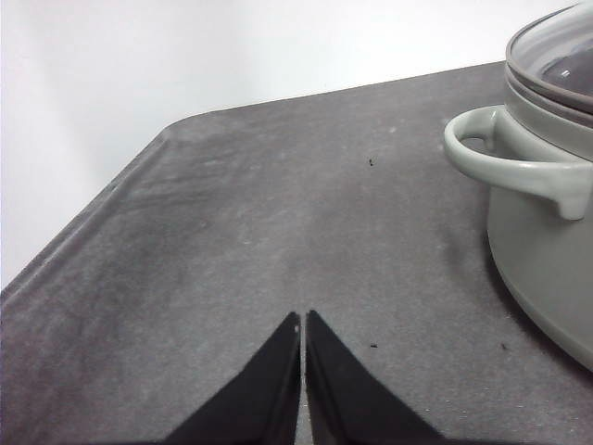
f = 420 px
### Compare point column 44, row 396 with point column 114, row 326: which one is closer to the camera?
Point column 44, row 396

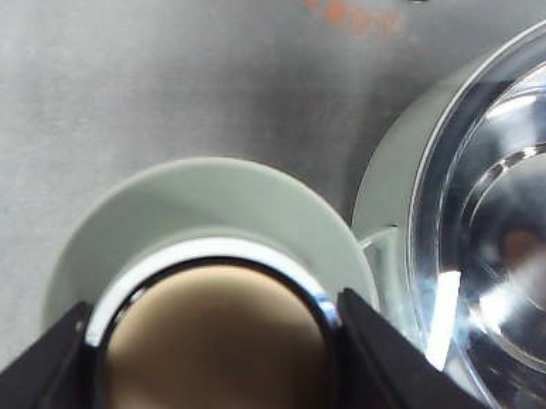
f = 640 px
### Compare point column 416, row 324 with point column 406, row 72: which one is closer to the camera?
Point column 416, row 324

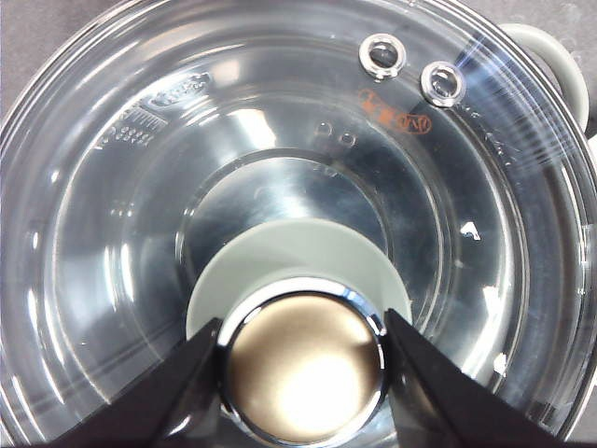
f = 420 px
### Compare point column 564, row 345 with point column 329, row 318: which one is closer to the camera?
Point column 329, row 318

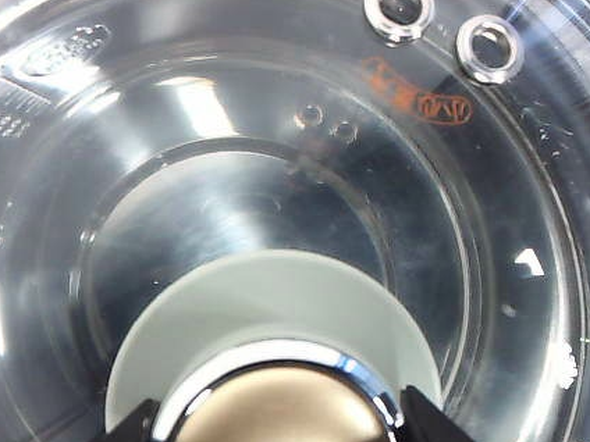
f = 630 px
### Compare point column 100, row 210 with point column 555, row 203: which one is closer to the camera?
Point column 555, row 203

